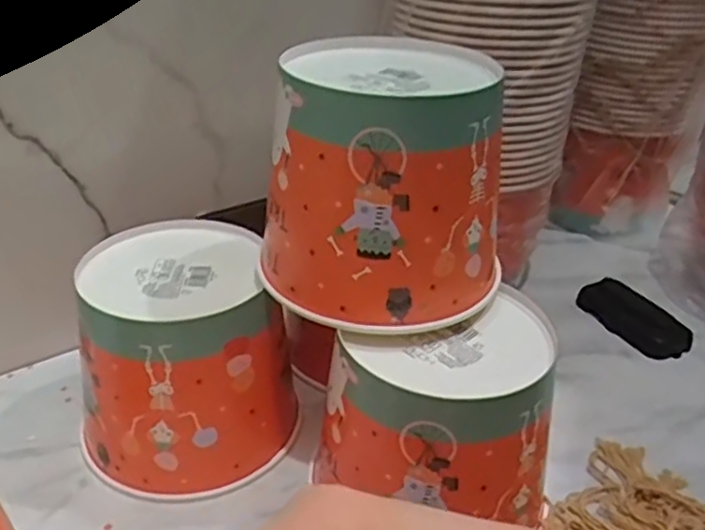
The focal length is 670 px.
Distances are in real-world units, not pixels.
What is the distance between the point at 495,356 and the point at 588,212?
0.455 meters

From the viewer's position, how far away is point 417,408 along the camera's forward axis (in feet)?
1.167

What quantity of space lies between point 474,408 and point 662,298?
1.358 ft

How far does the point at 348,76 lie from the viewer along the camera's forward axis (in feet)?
1.321

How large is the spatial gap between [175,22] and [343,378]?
309mm

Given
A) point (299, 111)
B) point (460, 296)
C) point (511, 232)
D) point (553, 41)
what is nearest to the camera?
point (299, 111)

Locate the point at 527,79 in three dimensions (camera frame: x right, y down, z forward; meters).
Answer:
(0.140, -0.148, 0.537)

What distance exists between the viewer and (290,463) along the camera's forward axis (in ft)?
1.585

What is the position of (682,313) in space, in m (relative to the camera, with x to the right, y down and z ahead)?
(0.325, 0.047, 0.663)

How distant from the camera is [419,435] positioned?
361 millimetres

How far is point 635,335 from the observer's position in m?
0.616

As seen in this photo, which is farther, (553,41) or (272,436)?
(553,41)

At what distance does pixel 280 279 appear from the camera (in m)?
0.414

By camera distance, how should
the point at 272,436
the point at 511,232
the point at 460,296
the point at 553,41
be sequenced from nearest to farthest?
the point at 460,296 → the point at 272,436 → the point at 553,41 → the point at 511,232

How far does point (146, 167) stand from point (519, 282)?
0.377 metres

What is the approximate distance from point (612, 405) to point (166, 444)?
344 mm

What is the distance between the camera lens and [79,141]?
0.514m

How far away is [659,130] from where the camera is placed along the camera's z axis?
0.722m

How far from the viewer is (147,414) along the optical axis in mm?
424

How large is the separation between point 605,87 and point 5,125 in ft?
1.857

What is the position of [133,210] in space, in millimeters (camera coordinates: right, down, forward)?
(-186, -46, 571)

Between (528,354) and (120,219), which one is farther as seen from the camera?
(120,219)

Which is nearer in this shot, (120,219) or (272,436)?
(272,436)
